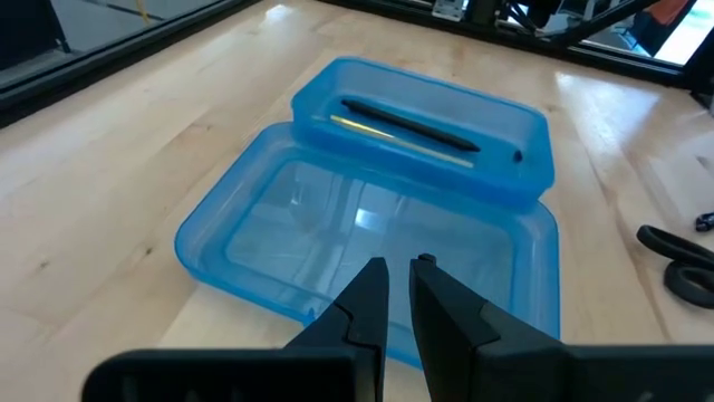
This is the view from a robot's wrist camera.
depth of the surface at (278, 94)
Use meters. Answer: From where the picture was taken, the surface at (278, 94) is about 0.382 m away.
The surface at (39, 223) is how far from the camera in meters? Answer: The range from the camera to the surface at (39, 223) is 0.221 m.
Is the surface at (256, 18) set back farther from the camera than the surface at (418, 316)? Yes or no? Answer: Yes
Assess if the surface at (121, 55) is at a larger distance from the camera than the surface at (491, 258). Yes or no? Answer: Yes
The surface at (639, 190) is less than 0.16 m from camera, true? Yes or no? Answer: No
Let me check the distance from the surface at (491, 258) to the surface at (639, 190). Use meters. Answer: The straight-line distance between the surface at (491, 258) and the surface at (639, 190) is 0.214 m.
